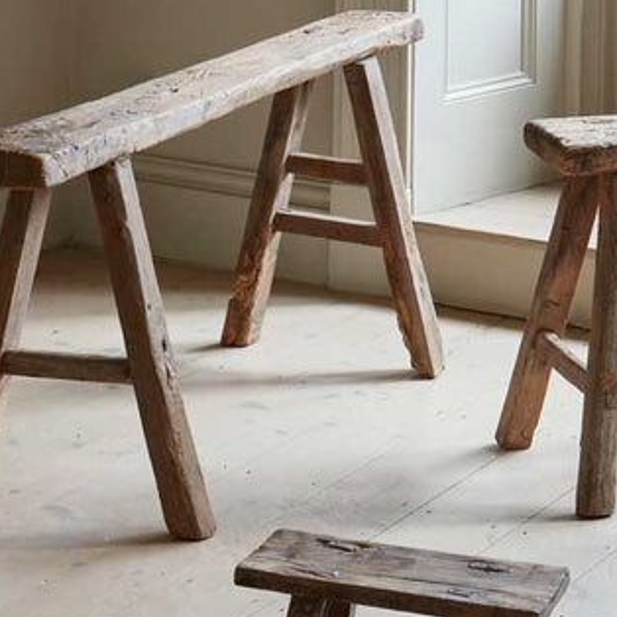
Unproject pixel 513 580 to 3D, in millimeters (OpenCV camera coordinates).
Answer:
(247, 328, 2746)

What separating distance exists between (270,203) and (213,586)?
1325 mm

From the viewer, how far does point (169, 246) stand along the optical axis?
5.55 m

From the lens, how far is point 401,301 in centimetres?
462

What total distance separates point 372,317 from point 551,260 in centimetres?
102

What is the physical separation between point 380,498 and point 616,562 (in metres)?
0.47

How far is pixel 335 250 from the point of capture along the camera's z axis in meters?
5.23

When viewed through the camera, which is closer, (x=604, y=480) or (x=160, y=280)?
(x=604, y=480)

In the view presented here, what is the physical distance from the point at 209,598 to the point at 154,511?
1.30ft

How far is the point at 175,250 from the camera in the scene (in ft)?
18.2

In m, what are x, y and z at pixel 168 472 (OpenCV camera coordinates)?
(-0.23, 0.27, 3.73)

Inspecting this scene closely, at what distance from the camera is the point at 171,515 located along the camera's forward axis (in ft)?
12.3

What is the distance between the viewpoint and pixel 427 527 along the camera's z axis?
382 cm

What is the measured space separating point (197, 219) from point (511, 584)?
287 centimetres

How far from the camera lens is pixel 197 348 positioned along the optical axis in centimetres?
480

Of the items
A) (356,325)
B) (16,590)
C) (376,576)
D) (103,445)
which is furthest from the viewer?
(356,325)

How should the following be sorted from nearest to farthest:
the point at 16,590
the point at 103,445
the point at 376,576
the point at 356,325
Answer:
the point at 376,576 → the point at 16,590 → the point at 103,445 → the point at 356,325

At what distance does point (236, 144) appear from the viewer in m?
5.43

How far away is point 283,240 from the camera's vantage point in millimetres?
5386

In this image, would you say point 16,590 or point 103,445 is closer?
point 16,590

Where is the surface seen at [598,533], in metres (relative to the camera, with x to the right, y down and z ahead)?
(0.48, 0.37, 3.80)

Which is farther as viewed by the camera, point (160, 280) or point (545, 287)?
point (160, 280)

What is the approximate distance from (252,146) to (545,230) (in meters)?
0.77
